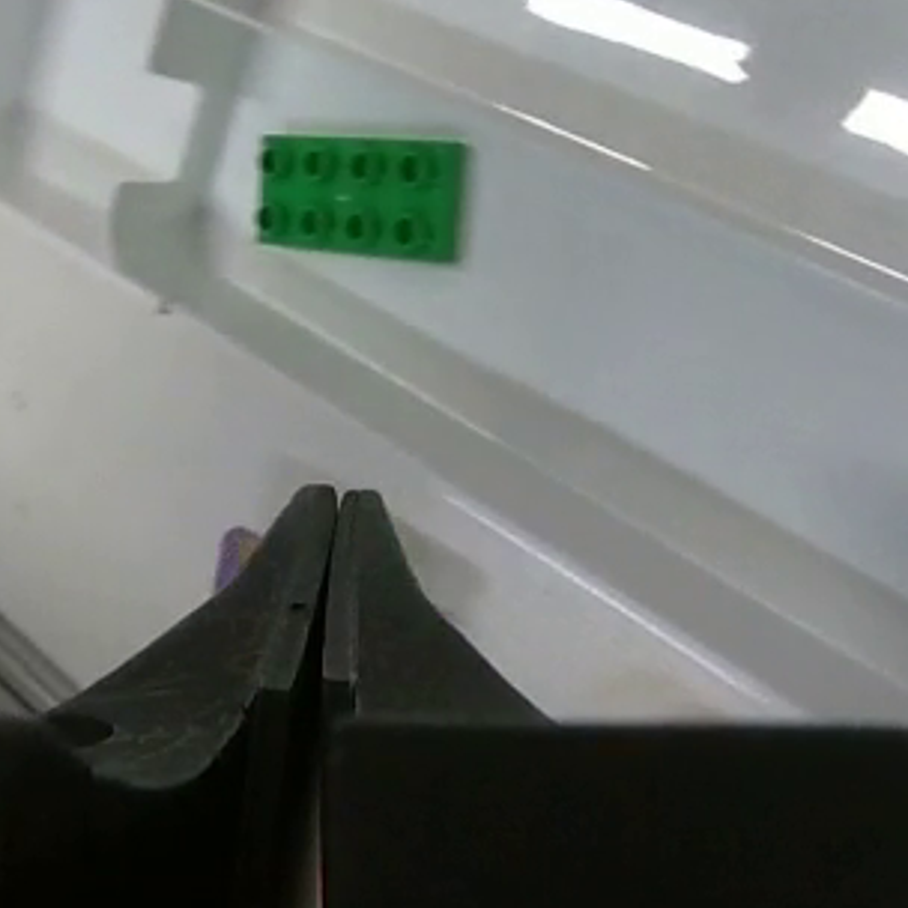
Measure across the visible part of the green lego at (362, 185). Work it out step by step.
Actual size ~ 3.0 cm
Opposite edges: (358, 251), (365, 138)
Size in pixels = sqrt((365 - 358)**2 + (251 - 138)**2) = 113 px
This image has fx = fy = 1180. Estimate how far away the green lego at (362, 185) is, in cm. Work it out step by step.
Distance from the camera = focal length * actual size / size in pixels = 1180 * 3.0 / 113 = 31.3 cm
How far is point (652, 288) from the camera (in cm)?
27.9
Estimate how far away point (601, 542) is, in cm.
29.5
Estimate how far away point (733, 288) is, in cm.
26.8
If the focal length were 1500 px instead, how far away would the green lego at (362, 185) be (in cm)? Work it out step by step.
Distance from the camera = focal length * actual size / size in pixels = 1500 * 3.0 / 113 = 39.8 cm
